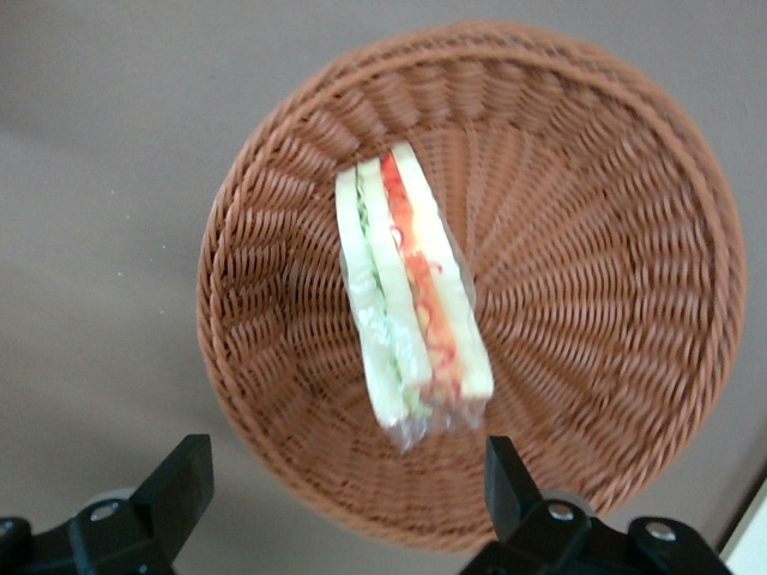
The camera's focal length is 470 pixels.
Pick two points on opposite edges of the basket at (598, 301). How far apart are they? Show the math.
Actual size: about 28.9 cm
Edge pixels: (204, 359), (734, 210)
Size in the image = sqrt((734 - 204)^2 + (359 - 210)^2) = 551 px
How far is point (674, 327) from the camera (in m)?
0.266
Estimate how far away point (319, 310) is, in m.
0.294
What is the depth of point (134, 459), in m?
0.333
